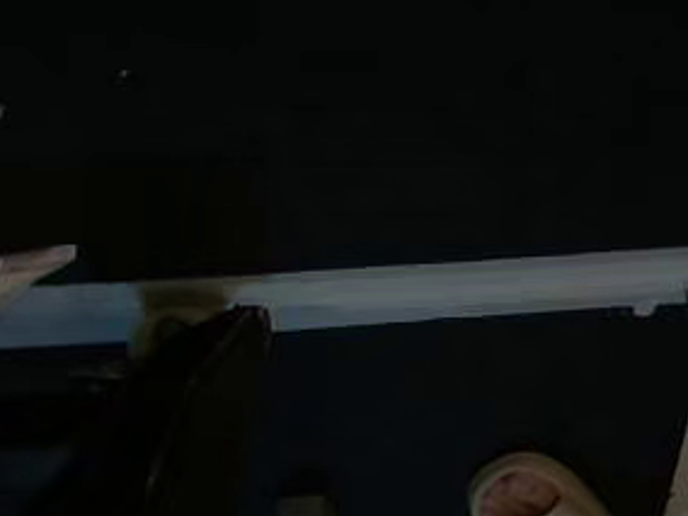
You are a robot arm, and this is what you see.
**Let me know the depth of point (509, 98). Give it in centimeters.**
Roughly 56.5 centimeters.

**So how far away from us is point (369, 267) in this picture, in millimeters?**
I'd estimate 649 millimeters.

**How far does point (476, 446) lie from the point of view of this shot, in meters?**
It's about 0.790 meters away.

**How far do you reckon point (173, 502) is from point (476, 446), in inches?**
The distance is about 28.7 inches.

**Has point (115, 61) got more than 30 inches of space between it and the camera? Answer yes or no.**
No

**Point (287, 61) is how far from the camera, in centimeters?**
Close to 54.8 centimeters.

